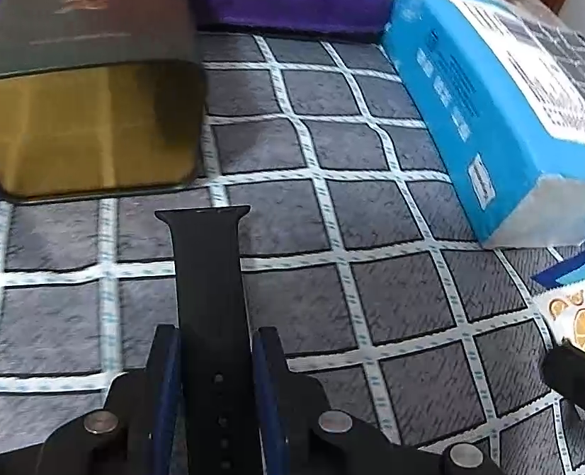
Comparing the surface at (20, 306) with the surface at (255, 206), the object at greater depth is the surface at (255, 206).
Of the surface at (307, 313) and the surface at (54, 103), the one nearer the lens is the surface at (54, 103).
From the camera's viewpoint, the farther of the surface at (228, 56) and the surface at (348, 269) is the surface at (228, 56).
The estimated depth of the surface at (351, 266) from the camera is 0.166 m.
